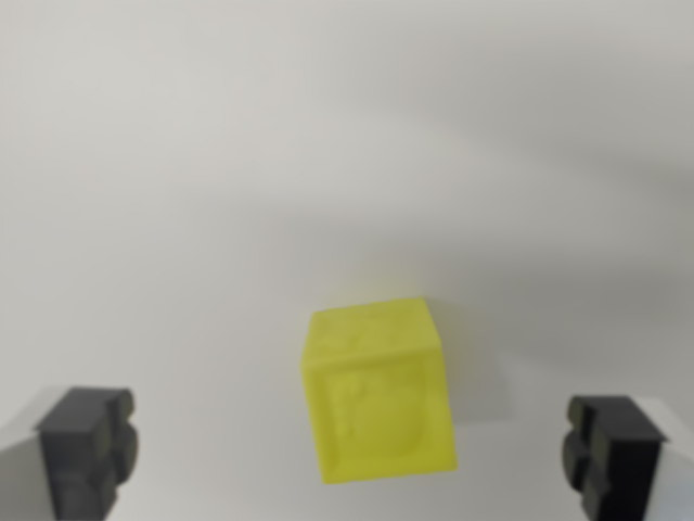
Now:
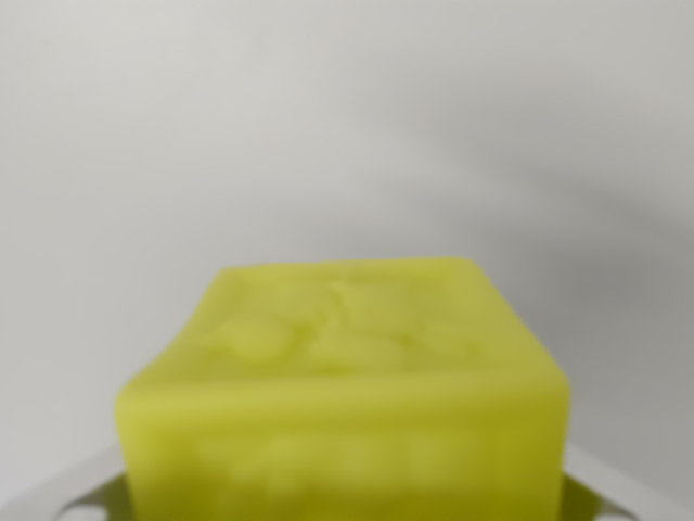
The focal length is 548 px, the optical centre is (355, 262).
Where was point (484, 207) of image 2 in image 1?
[532, 334]
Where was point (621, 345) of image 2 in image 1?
out of view
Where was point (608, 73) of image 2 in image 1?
[666, 166]
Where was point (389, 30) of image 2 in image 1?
[395, 152]
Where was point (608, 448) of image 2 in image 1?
out of view
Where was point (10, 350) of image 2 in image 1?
out of view
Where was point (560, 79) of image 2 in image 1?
[607, 180]
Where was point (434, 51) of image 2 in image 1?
[451, 168]
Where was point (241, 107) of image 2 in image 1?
[233, 258]
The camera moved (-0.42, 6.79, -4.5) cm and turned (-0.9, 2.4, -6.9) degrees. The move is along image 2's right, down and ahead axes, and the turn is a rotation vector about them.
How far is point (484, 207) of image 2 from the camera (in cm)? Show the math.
In image 1: (532, 334)
Lens distortion: small
Corrected for the turn = (532, 334) rotated by (0.9, -2.4, 6.9) degrees = (497, 344)
Parallax in y = 344 - 207 = 137 px
Pixels from centre = 344 - 262 = 82 px
Depth = (focal length * move down - pixels from centre * move ahead) / parallax = (548 * 6.79 - 82 * (-4.5)) / 137 = (3720.92 - (-369)) / 137 = 4089.92 / 137 = 29.9 cm
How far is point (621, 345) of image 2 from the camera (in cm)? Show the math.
In image 1: out of view, so can't triangulate
Depth ≈ 32.4 cm
